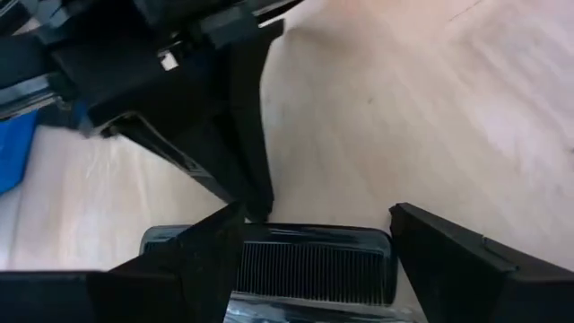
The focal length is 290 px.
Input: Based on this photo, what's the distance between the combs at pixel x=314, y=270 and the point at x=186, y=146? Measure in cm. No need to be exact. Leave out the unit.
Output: 6
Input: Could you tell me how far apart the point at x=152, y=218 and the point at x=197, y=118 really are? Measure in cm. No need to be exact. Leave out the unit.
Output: 7
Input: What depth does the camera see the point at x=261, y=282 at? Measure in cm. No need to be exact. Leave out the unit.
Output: 11
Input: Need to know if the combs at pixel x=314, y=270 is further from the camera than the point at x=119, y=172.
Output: No.
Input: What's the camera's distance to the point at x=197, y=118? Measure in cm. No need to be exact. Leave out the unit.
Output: 11
